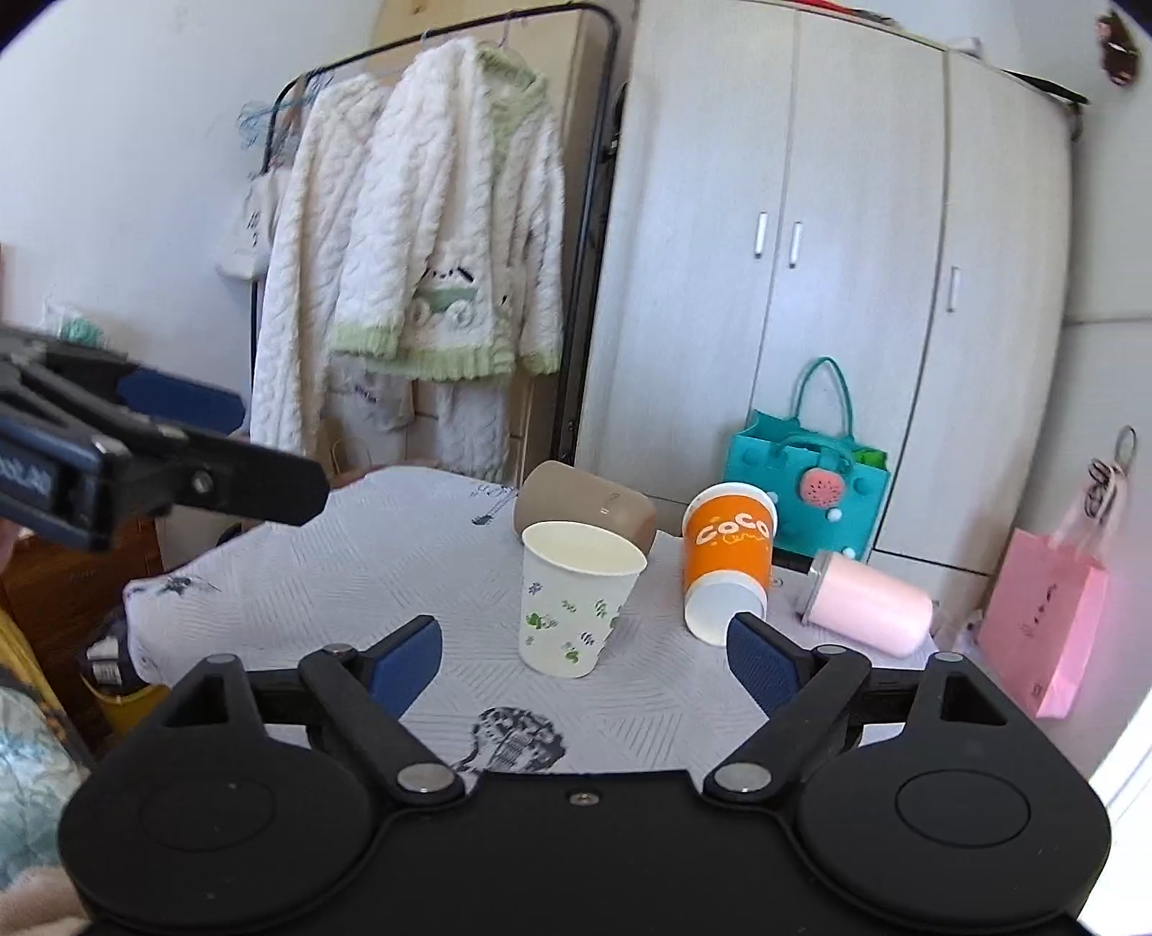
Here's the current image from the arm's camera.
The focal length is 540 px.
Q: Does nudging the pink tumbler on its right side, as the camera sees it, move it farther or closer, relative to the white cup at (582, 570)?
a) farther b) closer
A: b
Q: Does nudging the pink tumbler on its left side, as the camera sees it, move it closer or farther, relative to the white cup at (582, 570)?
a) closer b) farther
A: b
